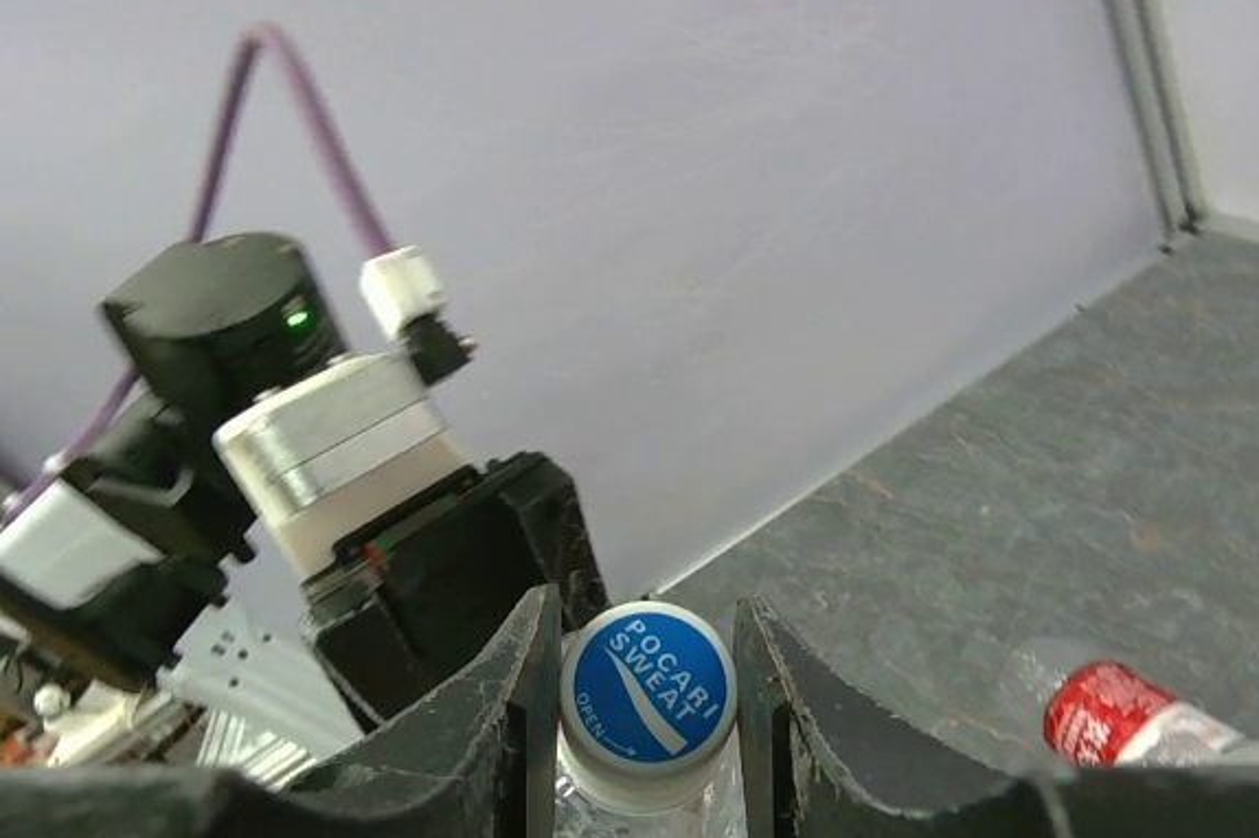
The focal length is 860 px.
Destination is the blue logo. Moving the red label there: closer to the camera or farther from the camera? closer
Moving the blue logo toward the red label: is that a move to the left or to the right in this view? right
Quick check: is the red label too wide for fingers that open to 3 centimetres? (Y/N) Y
